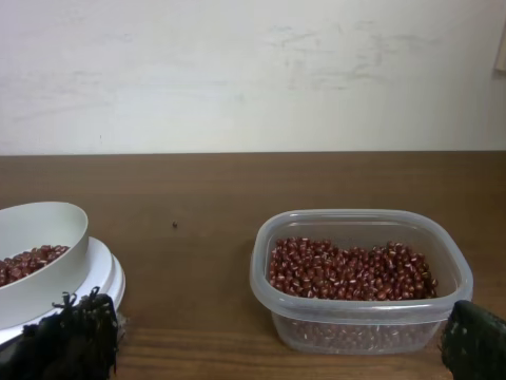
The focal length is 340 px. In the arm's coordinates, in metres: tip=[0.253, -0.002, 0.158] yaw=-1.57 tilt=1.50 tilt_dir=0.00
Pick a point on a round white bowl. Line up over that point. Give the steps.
Round white bowl: pixel (21, 227)
Where the gripper would land: below the picture
Gap right in the picture ≈ -0.250 m
Gap up in the picture ≈ 0.191 m
Picture right, in the arm's axes = (cos(yaw), sin(yaw)) = (cos(-1.57), sin(-1.57)) = (0.001, -1.000)
Picture up, in the arm's axes = (-sin(yaw), cos(yaw)) = (1.000, 0.001)
Move = gap right × picture right + gap up × picture up = -0.250 × (0.001, -1.000) + 0.191 × (1.000, 0.001) = (0.191, 0.250) m
Goal = tip + move = (0.253, -0.002) + (0.191, 0.250) = (0.444, 0.248) m
Length of the move = √(0.191² + 0.250²) = 0.315 m
Lined up already (within 0.02 m)? 0.315 ≥ 0.02, so no
